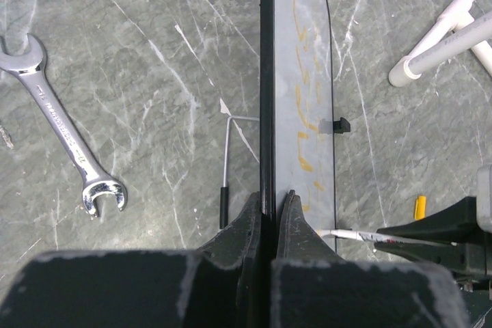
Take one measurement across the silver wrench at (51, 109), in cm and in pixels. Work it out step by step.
Actual size ≈ 17.3 cm
Opposite edges: (20, 55), (100, 194)
Apparent size = √((100 - 20)² + (194 - 55)²) = 160 px
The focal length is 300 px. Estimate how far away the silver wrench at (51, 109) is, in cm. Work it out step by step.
Depth = focal length · actual size / apparent size = 300 · 17.3 / 160 = 32.4 cm
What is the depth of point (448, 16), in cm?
50.6
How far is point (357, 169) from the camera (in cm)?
44.4
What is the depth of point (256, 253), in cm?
7.8
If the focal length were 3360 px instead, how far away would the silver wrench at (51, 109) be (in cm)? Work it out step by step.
Depth = focal length · actual size / apparent size = 3360 · 17.3 / 160 = 363.3 cm
